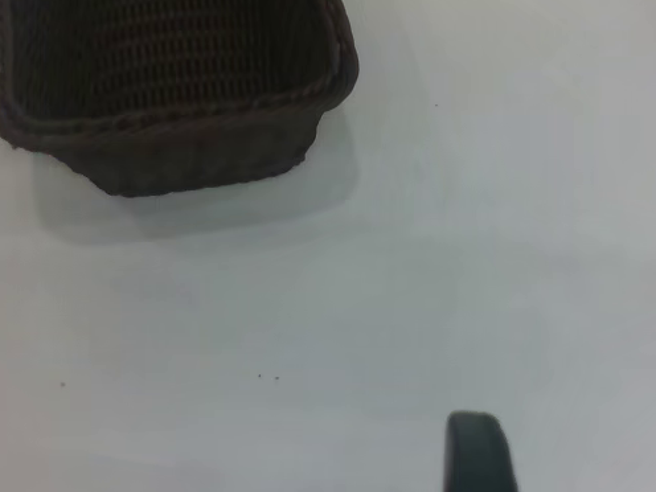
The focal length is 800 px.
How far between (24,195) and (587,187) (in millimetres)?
363

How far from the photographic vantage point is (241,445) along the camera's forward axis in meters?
0.430

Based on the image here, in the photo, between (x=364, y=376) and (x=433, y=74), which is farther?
(x=433, y=74)

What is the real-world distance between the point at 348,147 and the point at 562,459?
24.1cm

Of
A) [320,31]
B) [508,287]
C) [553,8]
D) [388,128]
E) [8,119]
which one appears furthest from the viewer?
[553,8]

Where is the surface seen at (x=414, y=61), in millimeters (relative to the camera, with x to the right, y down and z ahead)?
(63, -134, 590)

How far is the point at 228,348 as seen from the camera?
1.509ft

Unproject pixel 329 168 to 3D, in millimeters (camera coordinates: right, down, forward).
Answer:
(1, -51, 533)

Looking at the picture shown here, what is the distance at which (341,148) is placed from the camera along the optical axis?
54.3cm

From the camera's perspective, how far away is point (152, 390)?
444mm

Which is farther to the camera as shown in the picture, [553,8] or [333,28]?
[553,8]

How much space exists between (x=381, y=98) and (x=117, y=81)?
0.179 m

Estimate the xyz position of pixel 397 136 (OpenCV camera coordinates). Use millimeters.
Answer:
(47, -75, 551)

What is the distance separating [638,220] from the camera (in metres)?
0.523

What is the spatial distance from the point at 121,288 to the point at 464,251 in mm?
211

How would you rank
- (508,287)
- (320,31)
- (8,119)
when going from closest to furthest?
(8,119), (320,31), (508,287)

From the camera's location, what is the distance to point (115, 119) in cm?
41.1

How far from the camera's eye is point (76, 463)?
1.380 ft

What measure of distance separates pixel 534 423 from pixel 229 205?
0.228m

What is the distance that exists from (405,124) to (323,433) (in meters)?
0.229

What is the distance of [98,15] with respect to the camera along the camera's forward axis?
55.9 centimetres

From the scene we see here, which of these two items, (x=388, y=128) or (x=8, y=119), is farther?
(x=388, y=128)

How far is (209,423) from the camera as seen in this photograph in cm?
43.5
